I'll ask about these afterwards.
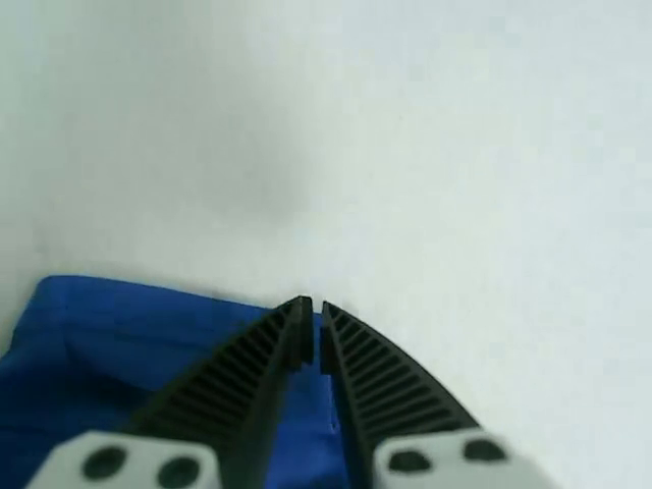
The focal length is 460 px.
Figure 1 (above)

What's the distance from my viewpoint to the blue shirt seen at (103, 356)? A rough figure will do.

Approx. 15 centimeters

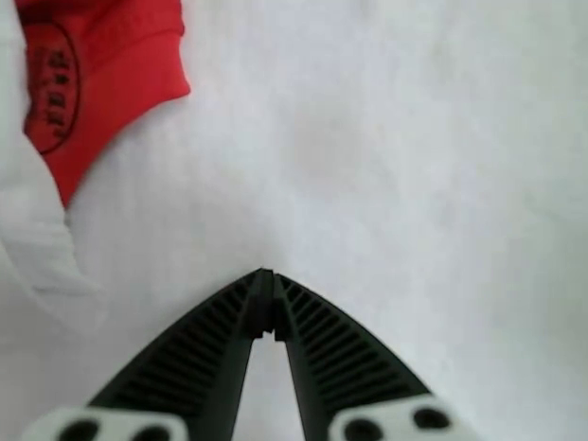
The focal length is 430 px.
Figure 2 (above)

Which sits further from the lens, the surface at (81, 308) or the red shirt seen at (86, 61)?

The surface at (81, 308)

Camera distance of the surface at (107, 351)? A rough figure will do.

Approx. 13 centimeters

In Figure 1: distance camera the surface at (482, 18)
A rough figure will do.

Approx. 15 centimeters

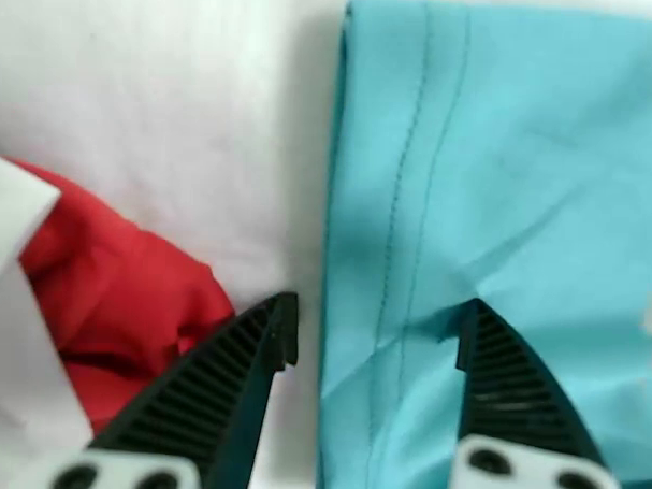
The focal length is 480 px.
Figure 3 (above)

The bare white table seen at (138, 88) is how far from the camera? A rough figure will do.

Approx. 10 centimeters

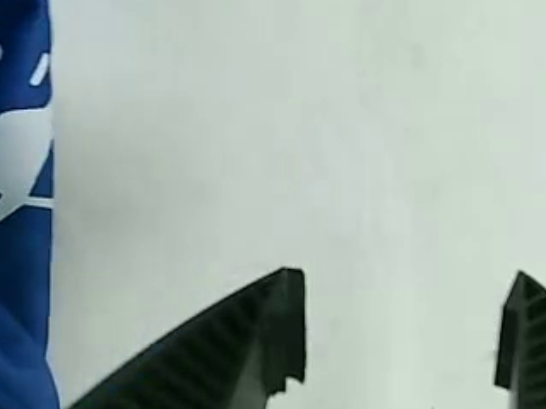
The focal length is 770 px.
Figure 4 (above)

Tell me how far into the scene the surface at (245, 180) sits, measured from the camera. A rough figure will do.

Approx. 23 centimeters

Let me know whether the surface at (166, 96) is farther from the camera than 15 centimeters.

Yes

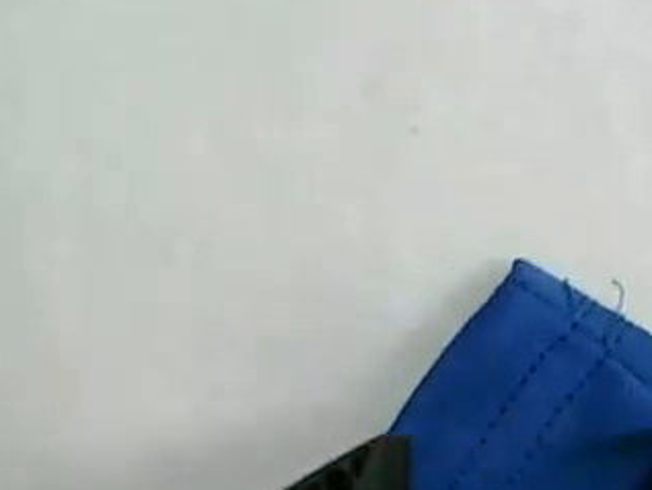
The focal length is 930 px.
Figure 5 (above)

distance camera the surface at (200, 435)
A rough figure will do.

Approx. 14 centimeters

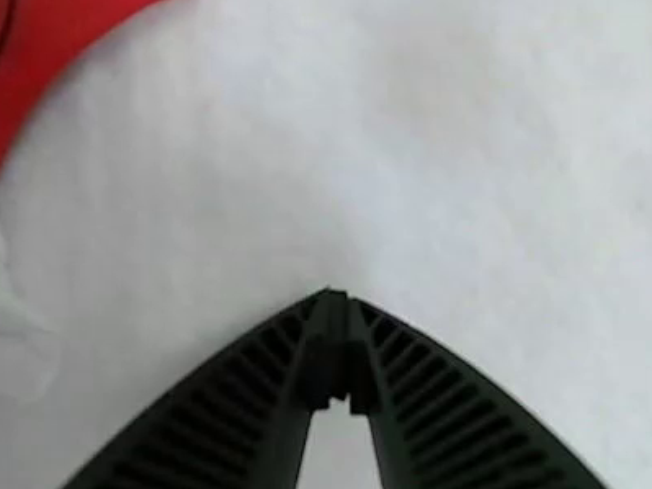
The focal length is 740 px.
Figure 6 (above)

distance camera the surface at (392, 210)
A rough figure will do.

Approx. 12 centimeters

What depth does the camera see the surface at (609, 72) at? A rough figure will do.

Approx. 11 centimeters

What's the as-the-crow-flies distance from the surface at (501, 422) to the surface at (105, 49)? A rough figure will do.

Approx. 8 centimeters

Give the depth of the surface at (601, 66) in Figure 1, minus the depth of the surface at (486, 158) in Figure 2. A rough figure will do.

4 centimeters

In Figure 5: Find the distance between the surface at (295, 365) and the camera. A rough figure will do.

Approx. 14 centimeters

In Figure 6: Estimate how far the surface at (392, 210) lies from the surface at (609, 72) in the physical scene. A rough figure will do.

Approx. 4 centimeters

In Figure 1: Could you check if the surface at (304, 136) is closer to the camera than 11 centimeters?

No

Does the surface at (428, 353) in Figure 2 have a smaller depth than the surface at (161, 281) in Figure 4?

Yes

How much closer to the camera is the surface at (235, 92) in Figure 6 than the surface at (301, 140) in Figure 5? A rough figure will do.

3 centimeters

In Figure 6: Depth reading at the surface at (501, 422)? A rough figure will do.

Approx. 10 centimeters

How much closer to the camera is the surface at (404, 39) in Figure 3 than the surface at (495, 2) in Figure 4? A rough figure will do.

15 centimeters

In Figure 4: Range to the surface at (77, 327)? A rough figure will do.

Approx. 23 centimeters

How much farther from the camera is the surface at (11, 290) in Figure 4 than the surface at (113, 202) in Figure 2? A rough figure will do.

9 centimeters

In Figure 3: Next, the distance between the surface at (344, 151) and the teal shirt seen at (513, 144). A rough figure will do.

Approx. 4 centimeters

